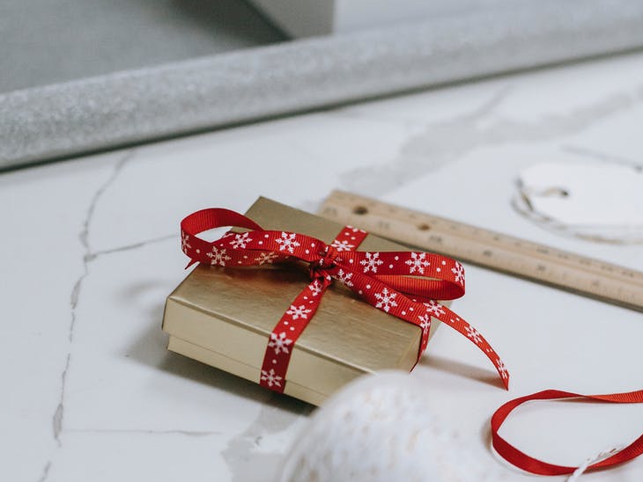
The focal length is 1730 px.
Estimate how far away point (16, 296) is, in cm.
59.9
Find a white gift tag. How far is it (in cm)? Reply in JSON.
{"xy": [613, 199], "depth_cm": 69.0}
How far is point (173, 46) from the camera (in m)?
0.745
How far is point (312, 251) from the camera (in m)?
0.585
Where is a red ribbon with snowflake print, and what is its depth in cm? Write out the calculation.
Pixel: (328, 269)
Edge pixels: (181, 241), (504, 365)
Apparent size = sqrt((504 - 181)^2 + (365 - 241)^2) = 346 px
Actual size: about 11.7 cm
Depth = focal length * actual size / apparent size = 1730 * 11.7 / 346 = 58.5 cm
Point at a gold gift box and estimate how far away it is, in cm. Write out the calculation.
Pixel: (262, 301)
Edge pixels: (171, 296), (420, 339)
Apparent size = sqrt((420 - 171)^2 + (339 - 296)^2) = 253 px
Actual size: about 8.3 cm
Depth = focal length * actual size / apparent size = 1730 * 8.3 / 253 = 56.8 cm
